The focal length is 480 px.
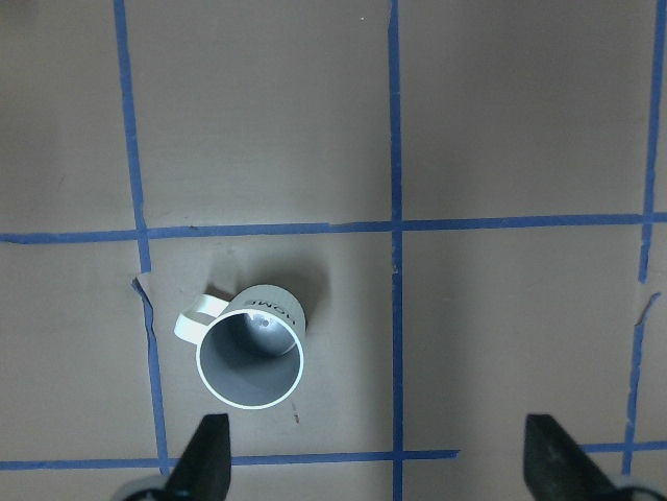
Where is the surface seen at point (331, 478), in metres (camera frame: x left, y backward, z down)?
(0.006, -0.464, 0.220)

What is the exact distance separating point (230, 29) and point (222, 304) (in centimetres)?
22.4

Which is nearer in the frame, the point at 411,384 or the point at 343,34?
the point at 343,34

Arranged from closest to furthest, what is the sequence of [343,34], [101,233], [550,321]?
[343,34], [101,233], [550,321]

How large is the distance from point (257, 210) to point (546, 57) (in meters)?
0.263

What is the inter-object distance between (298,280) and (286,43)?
0.192 meters

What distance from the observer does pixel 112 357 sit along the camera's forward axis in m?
0.431

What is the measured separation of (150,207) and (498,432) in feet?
1.237

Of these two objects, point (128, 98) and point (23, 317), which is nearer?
point (128, 98)

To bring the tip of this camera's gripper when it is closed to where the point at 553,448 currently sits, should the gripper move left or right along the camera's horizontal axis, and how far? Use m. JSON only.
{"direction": "right", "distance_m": 0.045}

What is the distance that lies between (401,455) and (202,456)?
382mm

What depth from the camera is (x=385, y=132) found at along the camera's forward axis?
39.3cm

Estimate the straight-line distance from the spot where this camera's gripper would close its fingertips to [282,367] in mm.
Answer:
256

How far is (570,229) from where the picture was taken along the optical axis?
415 mm

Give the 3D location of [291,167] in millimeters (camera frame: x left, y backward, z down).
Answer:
(38, -397, -68)

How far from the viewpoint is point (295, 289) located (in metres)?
0.422

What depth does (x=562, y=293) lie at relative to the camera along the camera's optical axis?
428mm

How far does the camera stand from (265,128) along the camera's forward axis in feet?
1.279

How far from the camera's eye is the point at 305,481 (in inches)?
18.28

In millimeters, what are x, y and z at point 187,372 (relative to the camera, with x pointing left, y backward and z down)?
(137, -436, 111)

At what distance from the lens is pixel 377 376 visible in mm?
442

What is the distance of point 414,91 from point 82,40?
10.29 inches

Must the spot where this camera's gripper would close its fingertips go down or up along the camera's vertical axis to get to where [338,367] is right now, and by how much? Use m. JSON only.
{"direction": "down", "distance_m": 0.049}

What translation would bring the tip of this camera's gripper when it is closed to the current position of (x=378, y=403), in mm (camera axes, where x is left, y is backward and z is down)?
(-26, -287, 84)

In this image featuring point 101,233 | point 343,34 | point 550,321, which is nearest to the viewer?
point 343,34

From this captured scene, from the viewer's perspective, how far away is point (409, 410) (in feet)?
1.478

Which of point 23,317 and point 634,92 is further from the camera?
point 23,317
